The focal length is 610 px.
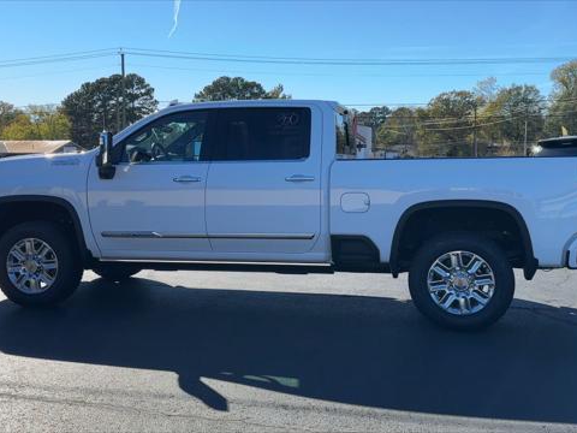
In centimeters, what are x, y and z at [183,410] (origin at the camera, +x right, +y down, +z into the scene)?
(-67, 123, 389)

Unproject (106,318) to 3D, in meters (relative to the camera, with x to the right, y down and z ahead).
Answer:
(-1.81, 1.01, 6.08)

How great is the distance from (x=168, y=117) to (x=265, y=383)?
3019 millimetres

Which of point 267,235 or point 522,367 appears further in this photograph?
point 267,235

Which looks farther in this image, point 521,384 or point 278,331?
point 278,331

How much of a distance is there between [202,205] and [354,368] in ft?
7.26

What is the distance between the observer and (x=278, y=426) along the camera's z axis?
3693 mm

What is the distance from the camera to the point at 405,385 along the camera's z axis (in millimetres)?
4282

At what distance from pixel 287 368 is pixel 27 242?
3316 millimetres

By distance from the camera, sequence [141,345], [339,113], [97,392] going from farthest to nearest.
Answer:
[339,113]
[141,345]
[97,392]

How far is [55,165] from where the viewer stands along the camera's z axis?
6.20 metres

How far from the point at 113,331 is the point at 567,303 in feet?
15.9

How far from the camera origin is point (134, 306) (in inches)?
259

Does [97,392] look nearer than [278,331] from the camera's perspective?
Yes

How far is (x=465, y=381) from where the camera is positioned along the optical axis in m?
4.35

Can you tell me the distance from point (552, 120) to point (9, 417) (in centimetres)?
8318

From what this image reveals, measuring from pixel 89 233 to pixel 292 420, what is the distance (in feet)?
10.9

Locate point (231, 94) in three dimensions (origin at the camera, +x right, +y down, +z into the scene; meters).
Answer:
(-6.65, -14.20, 71.34)

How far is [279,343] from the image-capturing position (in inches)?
207

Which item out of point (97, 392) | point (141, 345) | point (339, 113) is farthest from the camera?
point (339, 113)

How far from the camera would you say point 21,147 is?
7057cm

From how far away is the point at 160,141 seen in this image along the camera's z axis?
20.3 feet

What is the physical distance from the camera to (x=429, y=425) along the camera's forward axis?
3.69m
